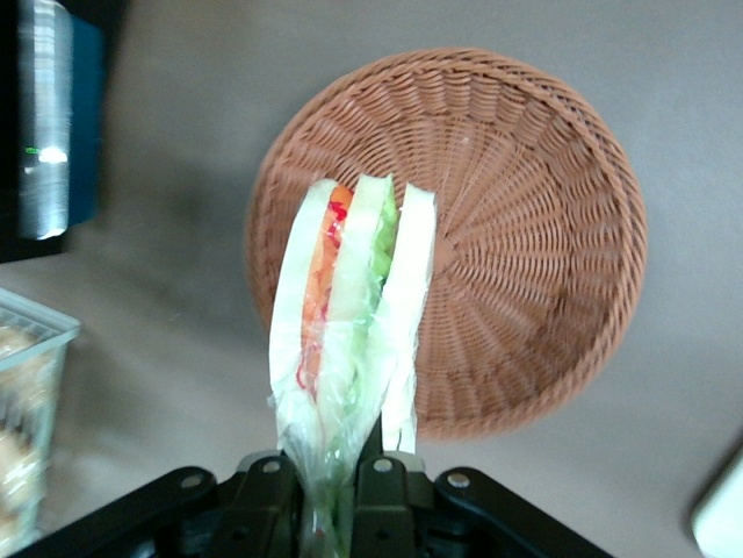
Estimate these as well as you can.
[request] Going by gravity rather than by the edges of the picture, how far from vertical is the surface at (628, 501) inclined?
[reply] 90°.
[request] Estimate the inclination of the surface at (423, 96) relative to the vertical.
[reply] 36°.
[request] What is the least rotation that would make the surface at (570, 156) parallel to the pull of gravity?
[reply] 27°.
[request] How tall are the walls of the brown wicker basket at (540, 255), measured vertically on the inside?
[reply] 47 mm.
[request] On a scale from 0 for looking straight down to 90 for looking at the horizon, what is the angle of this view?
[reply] 16°.
